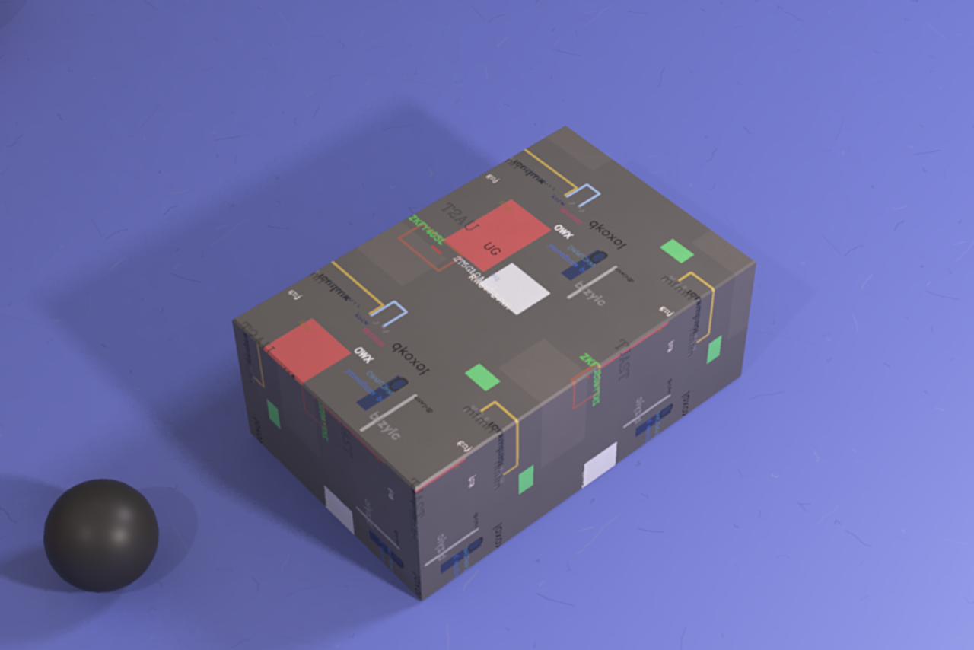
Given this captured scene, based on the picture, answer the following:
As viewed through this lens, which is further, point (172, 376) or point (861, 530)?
point (172, 376)

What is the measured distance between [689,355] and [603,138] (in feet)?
0.560

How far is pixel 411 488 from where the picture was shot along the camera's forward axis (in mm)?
599

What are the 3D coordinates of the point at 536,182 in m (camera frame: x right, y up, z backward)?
(0.019, 0.055, -0.700)

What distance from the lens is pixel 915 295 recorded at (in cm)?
74.5

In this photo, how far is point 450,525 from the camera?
2.053 feet

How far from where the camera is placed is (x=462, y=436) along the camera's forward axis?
612 mm

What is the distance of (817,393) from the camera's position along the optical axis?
0.709 metres

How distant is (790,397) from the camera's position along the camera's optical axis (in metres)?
0.708

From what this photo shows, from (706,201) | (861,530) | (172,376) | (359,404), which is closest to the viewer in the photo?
(359,404)

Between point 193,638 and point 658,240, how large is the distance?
0.222 meters

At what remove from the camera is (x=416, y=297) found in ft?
2.159

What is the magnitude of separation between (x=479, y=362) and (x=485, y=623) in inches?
3.60

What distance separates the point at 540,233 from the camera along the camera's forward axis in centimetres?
68.0

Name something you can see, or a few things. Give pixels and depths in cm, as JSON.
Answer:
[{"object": "ball", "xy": [100, 535], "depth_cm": 62.1}]

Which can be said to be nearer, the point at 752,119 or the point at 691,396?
the point at 691,396

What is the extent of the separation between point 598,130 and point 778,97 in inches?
3.39

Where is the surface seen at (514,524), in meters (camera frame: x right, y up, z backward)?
(0.010, -0.072, -0.657)
